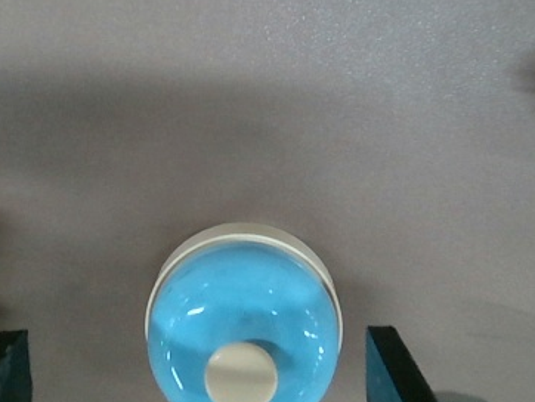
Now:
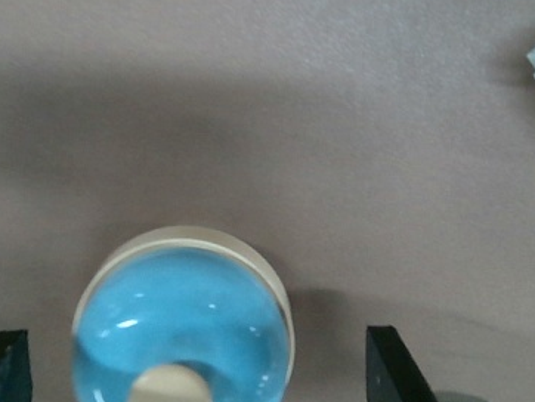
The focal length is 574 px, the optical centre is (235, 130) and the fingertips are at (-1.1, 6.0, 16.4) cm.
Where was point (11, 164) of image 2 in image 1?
[84, 170]
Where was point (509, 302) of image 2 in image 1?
[533, 287]
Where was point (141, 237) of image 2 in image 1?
[203, 233]
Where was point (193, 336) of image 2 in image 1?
[258, 318]
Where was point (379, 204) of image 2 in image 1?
[415, 201]
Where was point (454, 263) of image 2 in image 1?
[484, 253]
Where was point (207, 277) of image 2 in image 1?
[265, 267]
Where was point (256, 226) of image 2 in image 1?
[305, 222]
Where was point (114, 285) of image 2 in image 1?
[183, 277]
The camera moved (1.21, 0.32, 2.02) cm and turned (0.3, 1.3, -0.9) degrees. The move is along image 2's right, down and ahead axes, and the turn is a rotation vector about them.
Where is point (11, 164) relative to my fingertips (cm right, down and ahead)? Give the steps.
In image 1: (84, 170)
Lens distortion: small
Corrected for the turn = (84, 170) rotated by (-0.3, -1.3, 0.9) degrees = (69, 171)
Disparity in x = 69 − 11 = 58 px
Pixels from centre = 69 − 235 = -166 px
Depth = (focal length × move right − pixels from centre × move ahead) / disparity = (574 × 1.21 − (-166) × 2.02) / 58 = (694.54 − (-335.32)) / 58 = 1029.86 / 58 = 17.8 cm
Right of the camera = (x − centre x) × depth / focal length = (11 − 235) × 17.8 / 574 = -6.9 cm
Down from the camera = (y − centre y) × depth / focal length = (164 − 130) × 17.8 / 574 = 1.1 cm
Offset = (right, down, depth) − fingertips = (-6.9, 1.1, 17.8) − (-1.1, 6.0, 16.4) = (-5.8, -4.9, 1.4) cm
Between the fingers? no
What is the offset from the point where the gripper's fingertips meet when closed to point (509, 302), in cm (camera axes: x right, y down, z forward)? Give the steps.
In image 1: (533, 287)
Lens distortion: small
Corrected for the turn = (533, 287) rotated by (-0.3, -1.3, 0.9) degrees = (515, 293)
Disparity in y = 293 − 302 = -9 px, too small to triangulate
Depth ≈ 17.0 cm
Right of the camera = (x − centre x) × depth / focal length = (509 − 235) × 17.0 / 574 = 8.1 cm
Down from the camera = (y − centre y) × depth / focal length = (302 − 130) × 17.0 / 574 = 5.1 cm
Offset = (right, down, depth) − fingertips = (8.1, 5.1, 17.0) − (-1.1, 6.0, 16.4) = (9.2, -0.9, 0.6) cm
Between the fingers? no
